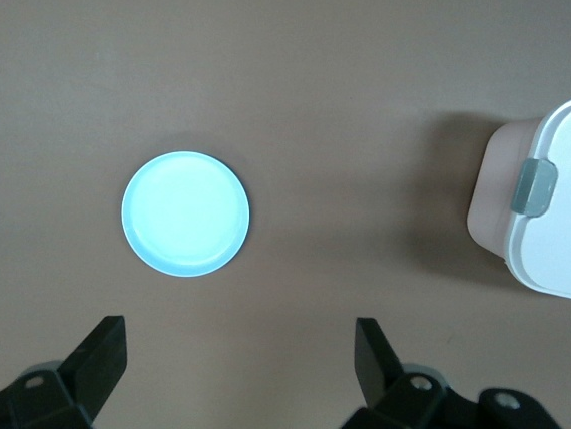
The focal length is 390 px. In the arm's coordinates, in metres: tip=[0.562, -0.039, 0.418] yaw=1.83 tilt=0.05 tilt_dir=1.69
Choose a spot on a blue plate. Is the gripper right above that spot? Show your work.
Blue plate: pixel (185, 212)
Where the gripper would land: (243, 208)
Offset right in the picture ~ -0.087 m
Offset up in the picture ~ -0.006 m
Picture right, in the arm's axes = (cos(yaw), sin(yaw)) = (cos(1.83), sin(1.83)) = (-0.256, 0.967)
Picture up, in the arm's axes = (-sin(yaw), cos(yaw)) = (-0.967, -0.256)
Move = offset right * picture right + offset up * picture up = -0.087 * (-0.256, 0.967) + (-0.006) * (-0.967, -0.256) = (0.028, -0.083) m
New position = tip + move = (0.562, -0.039) + (0.028, -0.083) = (0.590, -0.122) m
Distance to move = sqrt(0.028**2 + (-0.083)**2) = 0.088 m
Lined up (within 0.02 m)? 0.088 >= 0.02, so no
